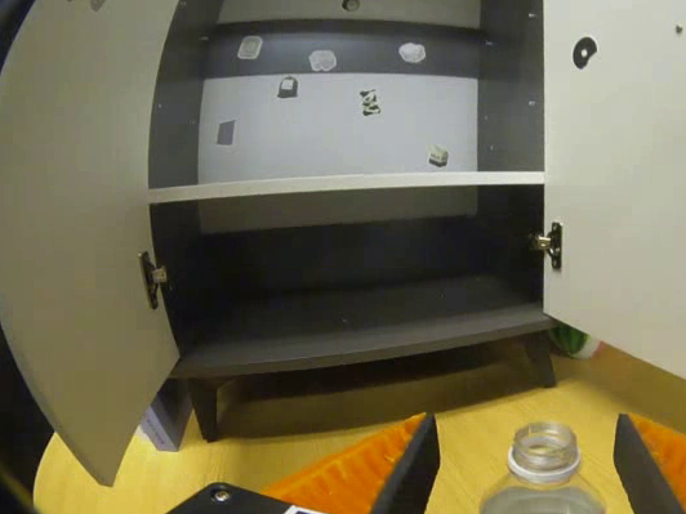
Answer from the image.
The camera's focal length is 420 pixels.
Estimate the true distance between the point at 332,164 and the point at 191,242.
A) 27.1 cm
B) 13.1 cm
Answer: A
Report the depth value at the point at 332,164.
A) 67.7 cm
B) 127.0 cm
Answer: A
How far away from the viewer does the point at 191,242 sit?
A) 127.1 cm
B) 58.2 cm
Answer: B
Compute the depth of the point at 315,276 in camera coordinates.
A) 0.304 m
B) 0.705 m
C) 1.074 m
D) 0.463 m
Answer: B
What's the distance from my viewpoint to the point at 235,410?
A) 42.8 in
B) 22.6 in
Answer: B
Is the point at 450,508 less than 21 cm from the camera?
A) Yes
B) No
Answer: B
